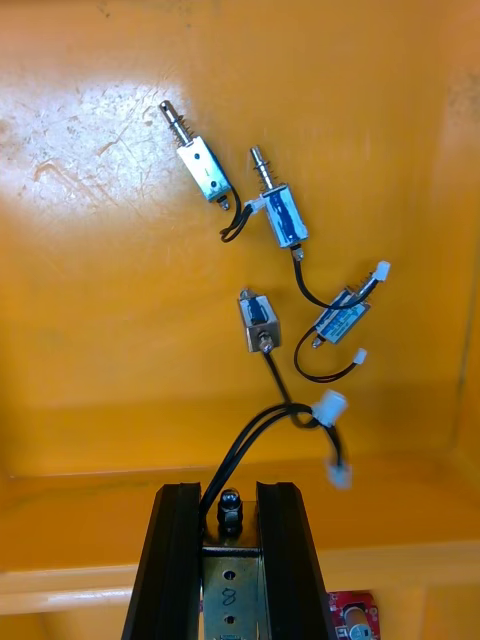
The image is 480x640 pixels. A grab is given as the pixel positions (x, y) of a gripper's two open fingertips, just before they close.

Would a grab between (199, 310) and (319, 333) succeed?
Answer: No

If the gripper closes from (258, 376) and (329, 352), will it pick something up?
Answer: No

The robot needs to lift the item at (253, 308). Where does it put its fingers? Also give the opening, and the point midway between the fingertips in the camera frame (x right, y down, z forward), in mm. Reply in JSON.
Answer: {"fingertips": [[225, 328], [296, 313]], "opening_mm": 42, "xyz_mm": [17, 6, 227]}

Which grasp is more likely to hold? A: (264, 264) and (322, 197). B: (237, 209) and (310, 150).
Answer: A

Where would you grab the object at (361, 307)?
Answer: [[272, 260], [317, 217]]

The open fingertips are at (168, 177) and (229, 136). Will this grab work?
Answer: Yes

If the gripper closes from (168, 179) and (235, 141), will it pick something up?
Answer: Yes

